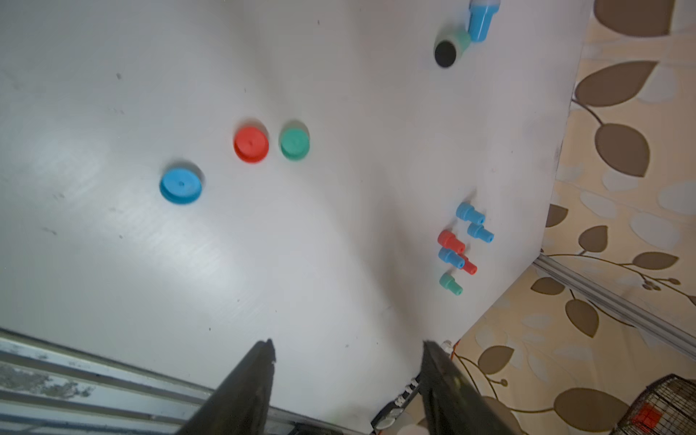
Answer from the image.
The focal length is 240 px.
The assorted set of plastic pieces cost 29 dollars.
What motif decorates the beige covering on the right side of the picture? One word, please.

Leaves

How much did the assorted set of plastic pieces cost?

29 dollars

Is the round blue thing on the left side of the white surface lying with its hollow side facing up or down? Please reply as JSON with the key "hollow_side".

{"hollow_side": "up"}

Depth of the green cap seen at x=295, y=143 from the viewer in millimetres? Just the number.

215

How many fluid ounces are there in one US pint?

One US pint contains 16 US fluid ounces.

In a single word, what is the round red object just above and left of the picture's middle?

Cap

